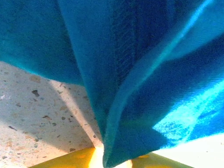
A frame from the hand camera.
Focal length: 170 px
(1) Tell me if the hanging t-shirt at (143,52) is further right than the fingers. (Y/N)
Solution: Y.
